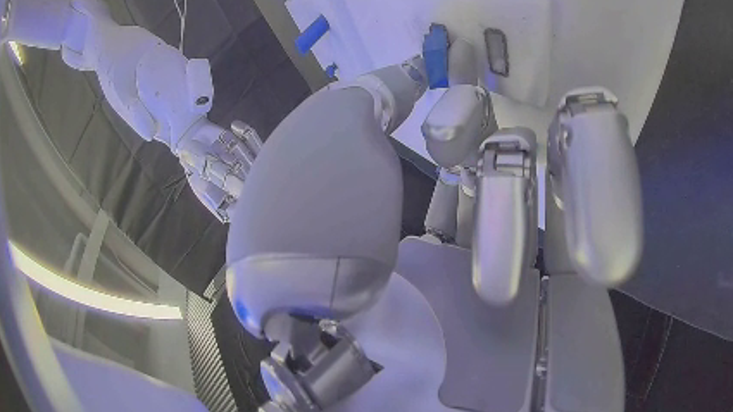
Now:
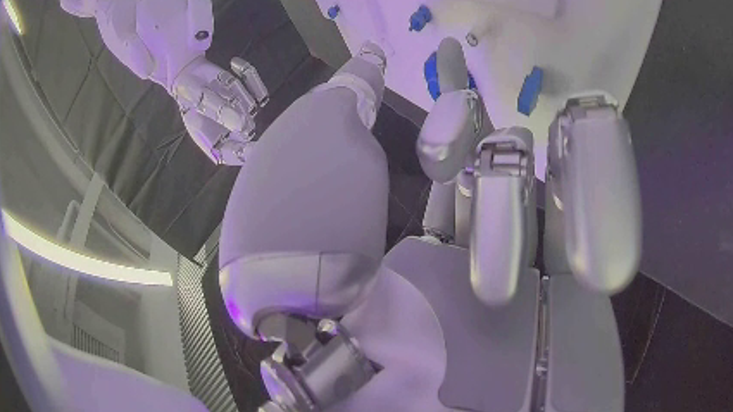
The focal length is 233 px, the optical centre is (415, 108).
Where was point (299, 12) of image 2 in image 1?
[298, 58]
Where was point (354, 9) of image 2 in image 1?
[351, 71]
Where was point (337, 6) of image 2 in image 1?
[334, 64]
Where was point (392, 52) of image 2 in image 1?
hidden
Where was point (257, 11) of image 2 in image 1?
[258, 50]
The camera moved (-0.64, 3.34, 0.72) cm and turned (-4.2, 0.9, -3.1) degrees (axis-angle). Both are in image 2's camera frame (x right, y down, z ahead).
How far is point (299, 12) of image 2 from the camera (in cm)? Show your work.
Same point in image 1: (298, 58)
Lens distortion: too large to triangulate
Estimated depth ≈ 51.4 cm
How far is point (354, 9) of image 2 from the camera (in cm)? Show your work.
Same point in image 1: (351, 71)
Lens distortion: too large to triangulate
Estimated depth ≈ 25.6 cm
